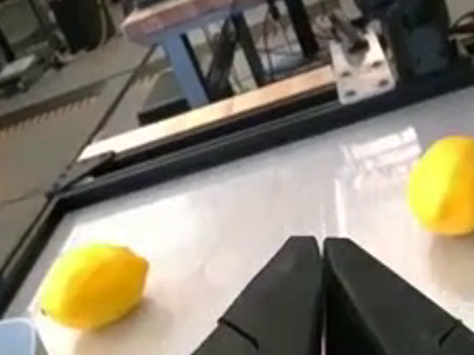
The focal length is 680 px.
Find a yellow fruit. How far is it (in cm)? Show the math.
Pixel: (95, 282)
Endpoints: (42, 287), (143, 287)
Span in the image = 143 - 42 = 101 px
Actual span ~ 6.3 cm
Depth = focal length * actual span / span in the image = 680 * 6.3 / 101 = 42.4 cm
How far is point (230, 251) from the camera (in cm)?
46.7
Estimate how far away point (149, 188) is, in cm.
61.5
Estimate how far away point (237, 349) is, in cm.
6.7
